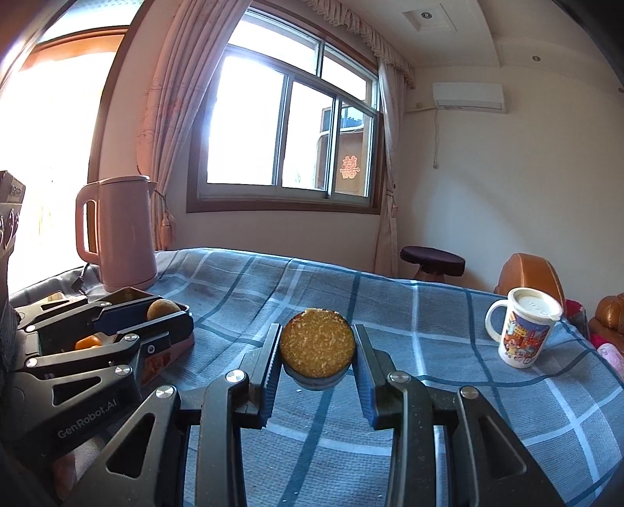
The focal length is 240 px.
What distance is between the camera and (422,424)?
5.3 cm

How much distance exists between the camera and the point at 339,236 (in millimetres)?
2000

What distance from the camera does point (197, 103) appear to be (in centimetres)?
83.1

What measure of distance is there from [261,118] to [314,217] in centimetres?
81.0

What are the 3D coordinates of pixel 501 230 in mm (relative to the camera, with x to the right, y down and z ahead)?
(1751, -361, 1726)

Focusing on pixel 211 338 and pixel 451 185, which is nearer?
pixel 211 338

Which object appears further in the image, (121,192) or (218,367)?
(121,192)

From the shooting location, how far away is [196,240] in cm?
116.2

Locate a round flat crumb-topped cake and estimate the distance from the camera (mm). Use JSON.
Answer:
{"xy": [316, 343], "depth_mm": 100}

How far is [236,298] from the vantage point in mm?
385

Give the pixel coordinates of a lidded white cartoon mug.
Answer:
(520, 329)

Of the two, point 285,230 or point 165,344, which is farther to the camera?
point 285,230

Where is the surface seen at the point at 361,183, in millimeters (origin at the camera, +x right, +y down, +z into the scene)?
(463, -841, 2231)

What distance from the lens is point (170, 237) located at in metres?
0.949

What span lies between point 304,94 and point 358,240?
1.378 m

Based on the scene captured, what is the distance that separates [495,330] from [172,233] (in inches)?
46.68

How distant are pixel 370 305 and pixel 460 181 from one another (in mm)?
2260

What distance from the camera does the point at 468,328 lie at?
324 mm

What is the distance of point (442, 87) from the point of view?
1.683 m
